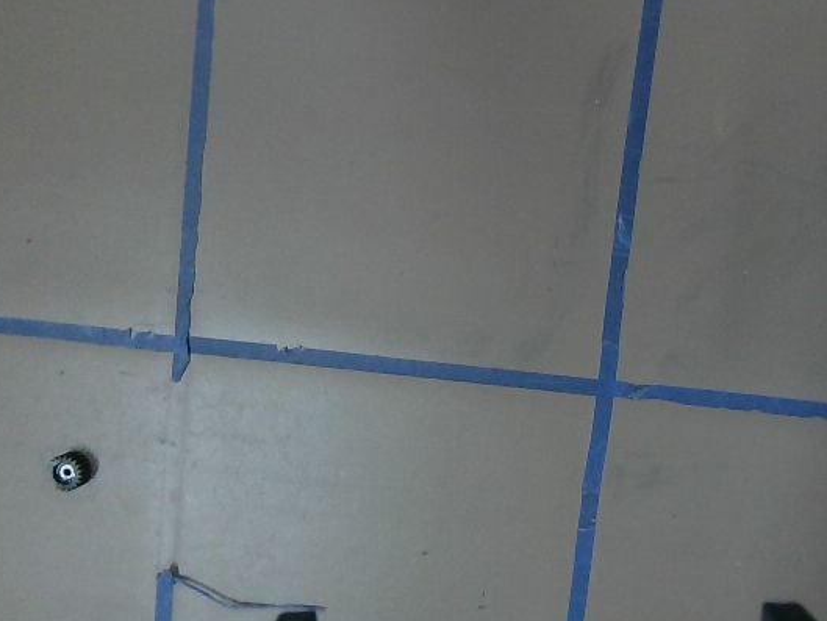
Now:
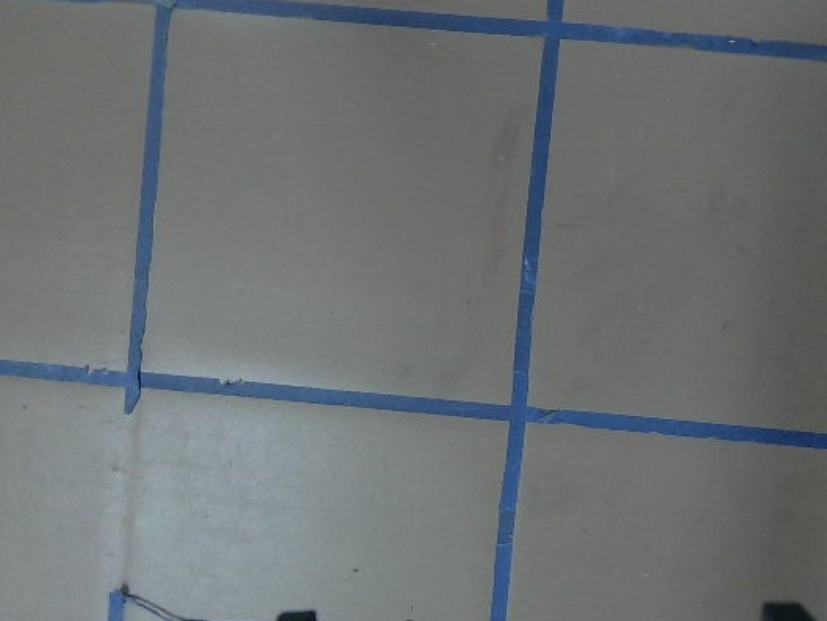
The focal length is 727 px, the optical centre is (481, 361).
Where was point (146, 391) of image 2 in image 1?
[196, 357]
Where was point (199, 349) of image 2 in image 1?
[254, 312]
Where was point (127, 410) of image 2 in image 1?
[175, 378]
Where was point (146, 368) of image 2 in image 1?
[195, 332]
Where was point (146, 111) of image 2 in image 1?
[193, 41]
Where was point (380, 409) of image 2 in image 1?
[454, 380]
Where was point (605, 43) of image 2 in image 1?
out of view
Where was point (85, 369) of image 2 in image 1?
[128, 332]
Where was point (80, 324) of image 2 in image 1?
[122, 282]
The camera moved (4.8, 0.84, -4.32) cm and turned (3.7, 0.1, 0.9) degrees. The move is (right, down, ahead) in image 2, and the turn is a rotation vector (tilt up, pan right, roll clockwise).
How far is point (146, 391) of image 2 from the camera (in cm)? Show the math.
In image 1: (196, 357)
Lens distortion: small
Corrected for the turn = (196, 357) rotated by (-3.7, -0.1, -0.9) degrees = (194, 409)
Shift in x = 194 - 146 = 48 px
Pixels from centre = 194 - 481 = -287 px
Depth = (focal length * move right - pixels from centre * move ahead) / shift = (727 * 4.8 - (-287) * (-4.32)) / 48 = (3489.6 - 1239.84) / 48 = 2249.76 / 48 = 46.9 cm
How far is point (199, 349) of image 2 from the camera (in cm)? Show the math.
In image 1: (254, 312)
Lens distortion: small
Corrected for the turn = (254, 312) rotated by (-3.7, -0.1, -0.9) degrees = (253, 363)
Shift in x = 253 - 199 = 54 px
Pixels from centre = 253 - 481 = -228 px
Depth = (focal length * move right - pixels from centre * move ahead) / shift = (727 * 4.8 - (-228) * (-4.32)) / 54 = (3489.6 - 984.96) / 54 = 2504.64 / 54 = 46.4 cm
